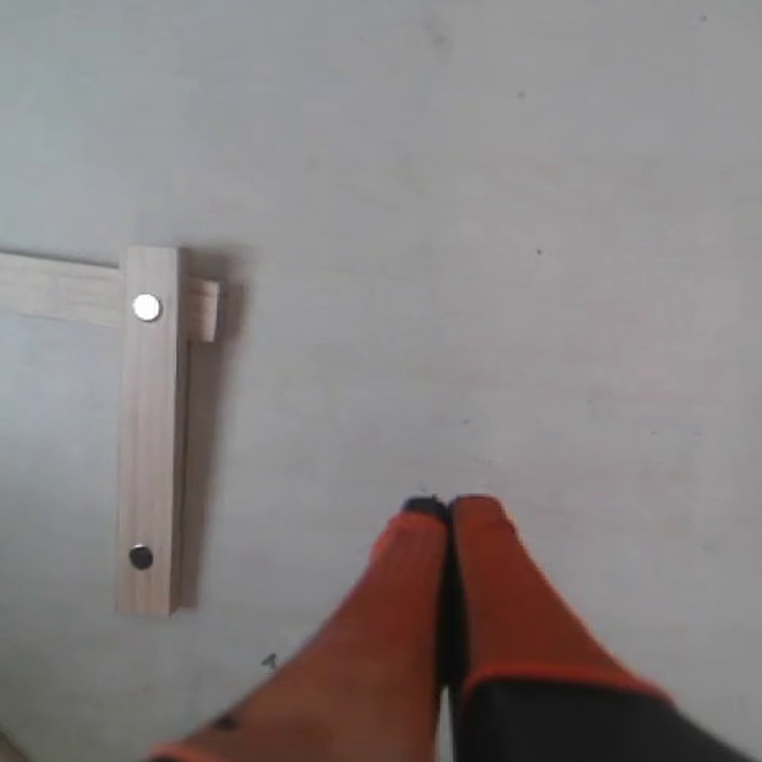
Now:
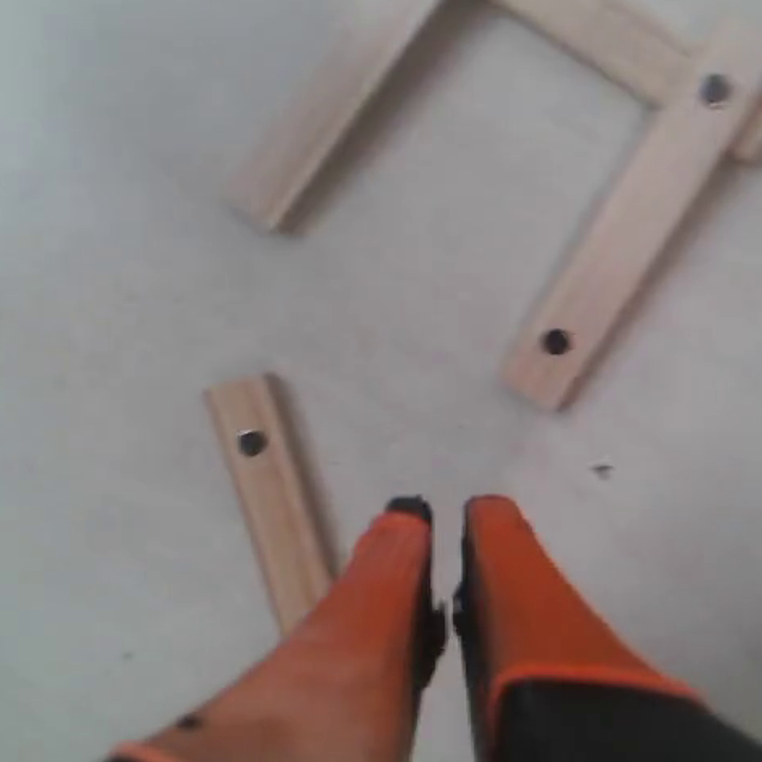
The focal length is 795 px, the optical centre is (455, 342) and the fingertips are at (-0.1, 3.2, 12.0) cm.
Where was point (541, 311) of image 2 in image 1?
[116, 540]
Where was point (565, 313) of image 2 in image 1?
[134, 529]
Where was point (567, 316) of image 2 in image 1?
[136, 532]
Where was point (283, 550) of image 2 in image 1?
out of view
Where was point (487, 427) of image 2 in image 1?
[139, 654]
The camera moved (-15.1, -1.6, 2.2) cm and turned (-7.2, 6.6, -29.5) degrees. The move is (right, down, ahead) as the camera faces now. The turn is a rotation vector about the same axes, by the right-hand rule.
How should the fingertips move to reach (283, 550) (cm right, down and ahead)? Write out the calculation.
Match in image 1: out of view, so can't triangulate
Estimated depth ≈ 21.7 cm
Right of the camera = (x - centre x) × depth / focal length = (283 - 455) × 21.7 / 795 = -4.7 cm
Down from the camera = (y - centre y) × depth / focal length = (550 - 342) × 21.7 / 795 = 5.7 cm
From the fingertips = (right, down, depth) - fingertips = (-4.7, 5.7, 21.7) - (-0.1, 3.2, 12.0) = (-4.6, 2.5, 9.7) cm
Is that point where the fingertips would close? no
